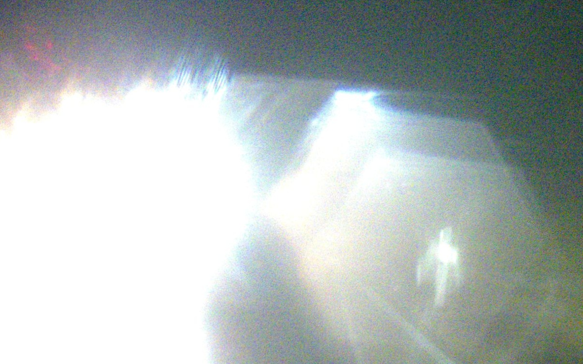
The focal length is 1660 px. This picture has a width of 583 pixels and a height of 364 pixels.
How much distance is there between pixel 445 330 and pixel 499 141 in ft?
79.7

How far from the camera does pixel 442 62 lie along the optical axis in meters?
49.4

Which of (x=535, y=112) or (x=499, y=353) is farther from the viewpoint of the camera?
(x=535, y=112)

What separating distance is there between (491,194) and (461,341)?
2006cm

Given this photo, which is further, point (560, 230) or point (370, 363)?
point (560, 230)

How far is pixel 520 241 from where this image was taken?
27467 mm

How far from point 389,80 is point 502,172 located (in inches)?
1098

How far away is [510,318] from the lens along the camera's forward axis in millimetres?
19626

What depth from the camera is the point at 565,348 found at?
16.5 m

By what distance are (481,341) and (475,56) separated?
32.8m

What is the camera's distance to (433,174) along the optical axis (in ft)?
157

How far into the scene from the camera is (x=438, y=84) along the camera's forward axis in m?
55.6

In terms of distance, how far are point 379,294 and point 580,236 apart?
129 inches

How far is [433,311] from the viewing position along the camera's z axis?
19950mm

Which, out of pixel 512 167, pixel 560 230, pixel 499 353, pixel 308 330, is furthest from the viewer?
pixel 512 167

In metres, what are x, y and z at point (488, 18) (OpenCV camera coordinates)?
(5.13, -4.25, 43.54)

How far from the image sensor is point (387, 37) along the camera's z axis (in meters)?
55.6

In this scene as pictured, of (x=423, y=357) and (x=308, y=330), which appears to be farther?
(x=308, y=330)

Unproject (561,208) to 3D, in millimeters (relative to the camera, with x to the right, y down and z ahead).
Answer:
(4485, 436, 27597)

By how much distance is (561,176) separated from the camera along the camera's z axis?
30190 mm

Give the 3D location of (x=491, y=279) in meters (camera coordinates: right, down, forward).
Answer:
(2.93, 1.43, 24.39)

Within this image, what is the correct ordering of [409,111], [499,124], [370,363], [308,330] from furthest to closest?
[409,111] → [499,124] → [308,330] → [370,363]

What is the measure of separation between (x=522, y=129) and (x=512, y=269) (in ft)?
54.4
